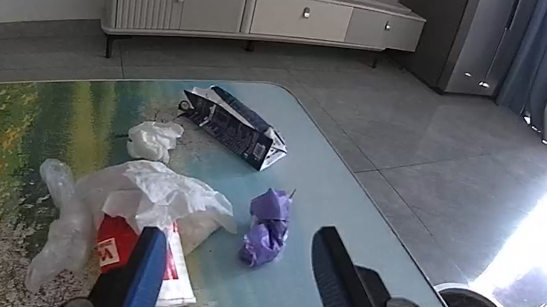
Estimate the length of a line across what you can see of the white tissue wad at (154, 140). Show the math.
True span ≈ 4.9 cm
Endpoints: (128, 136), (176, 144)
Apparent span = √((176 − 128)² + (144 − 136)²) = 49 px
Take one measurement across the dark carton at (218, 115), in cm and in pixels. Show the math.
True span ≈ 13.4 cm
Endpoints: (183, 93), (282, 157)
Apparent span = √((282 − 183)² + (157 − 93)²) = 118 px
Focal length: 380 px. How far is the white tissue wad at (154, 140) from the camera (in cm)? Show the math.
Distance from the camera = focal length × true span / apparent span = 380 × 4.9 / 49 = 38.0 cm
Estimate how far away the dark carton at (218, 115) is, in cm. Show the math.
Distance from the camera = focal length × true span / apparent span = 380 × 13.4 / 118 = 43.2 cm
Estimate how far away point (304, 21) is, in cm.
181.7
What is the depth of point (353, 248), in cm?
32.1
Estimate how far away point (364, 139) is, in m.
1.414
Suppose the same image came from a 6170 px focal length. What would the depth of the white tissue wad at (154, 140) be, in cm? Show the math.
Distance from the camera = focal length × true span / apparent span = 6170 × 4.9 / 49 = 617.0 cm
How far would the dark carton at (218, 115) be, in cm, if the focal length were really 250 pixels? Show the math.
Distance from the camera = focal length × true span / apparent span = 250 × 13.4 / 118 = 28.4 cm
